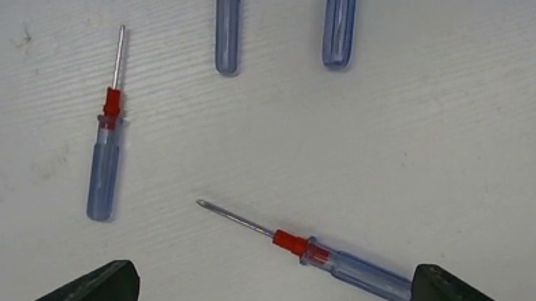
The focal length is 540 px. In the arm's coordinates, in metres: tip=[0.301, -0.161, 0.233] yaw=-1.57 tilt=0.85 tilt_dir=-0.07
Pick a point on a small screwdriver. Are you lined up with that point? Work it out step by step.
Small screwdriver: at (104, 158)
Spot straight below the gripper: (262, 228)
Gap right in the image ≈ -0.102 m
Gap up in the image ≈ 0.046 m
Image right, in the arm's axes = (cos(yaw), sin(yaw)) = (cos(-1.57), sin(-1.57)) = (0.001, -1.000)
Image up, in the arm's axes = (-sin(yaw), cos(yaw)) = (1.000, 0.001)
Move = gap right × image right + gap up × image up = -0.102 × (0.001, -1.000) + 0.046 × (1.000, 0.001) = (0.046, 0.102) m
Goal = tip + move = (0.301, -0.161) + (0.046, 0.102) = (0.347, -0.059) m
Distance to move = √(0.046² + 0.102²) = 0.112 m
Lined up (within 0.02 m)? 0.112 ≥ 0.02, so no
